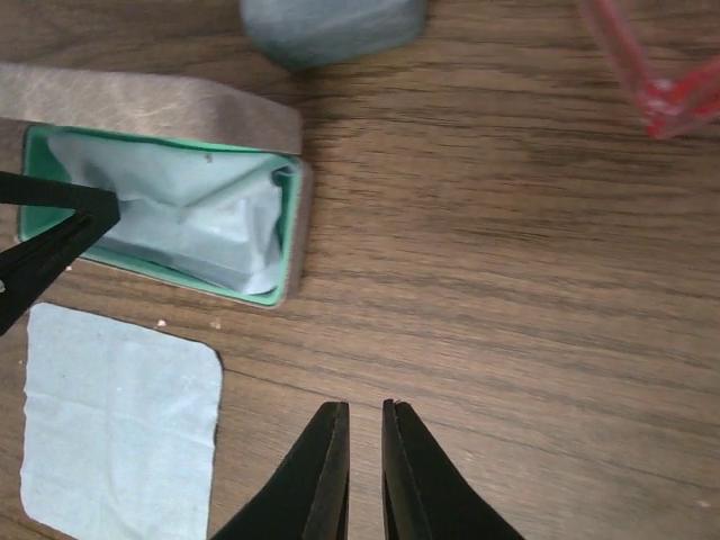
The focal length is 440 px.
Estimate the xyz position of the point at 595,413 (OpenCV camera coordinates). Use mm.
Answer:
(93, 56, 169)

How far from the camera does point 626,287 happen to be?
162 mm

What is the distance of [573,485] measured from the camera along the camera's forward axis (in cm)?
17.4

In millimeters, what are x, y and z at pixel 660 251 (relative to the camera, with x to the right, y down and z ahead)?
(110, -7, 158)

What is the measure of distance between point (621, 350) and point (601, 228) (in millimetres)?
47

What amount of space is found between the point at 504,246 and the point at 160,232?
160 millimetres

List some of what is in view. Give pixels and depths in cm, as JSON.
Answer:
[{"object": "open green-lined case", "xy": [295, 225], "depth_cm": 18.6}, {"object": "blue-grey closed case", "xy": [332, 23], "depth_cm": 15.3}, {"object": "pale teal cloth", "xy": [191, 219], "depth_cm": 19.6}, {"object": "flat teal cloth", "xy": [118, 433], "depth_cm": 24.5}]

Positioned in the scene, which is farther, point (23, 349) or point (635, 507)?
point (23, 349)

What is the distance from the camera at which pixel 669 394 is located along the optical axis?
16.1cm

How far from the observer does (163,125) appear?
12.0 centimetres

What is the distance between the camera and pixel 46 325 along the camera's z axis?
10.01 inches

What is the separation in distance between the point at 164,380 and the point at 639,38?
0.847 feet

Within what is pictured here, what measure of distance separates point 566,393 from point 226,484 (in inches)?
6.75

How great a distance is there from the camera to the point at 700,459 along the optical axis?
160 millimetres

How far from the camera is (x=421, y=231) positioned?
0.18 meters

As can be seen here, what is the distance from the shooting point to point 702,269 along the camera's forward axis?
0.15 meters

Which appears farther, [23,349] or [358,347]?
[23,349]

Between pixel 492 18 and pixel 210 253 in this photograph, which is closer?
pixel 492 18
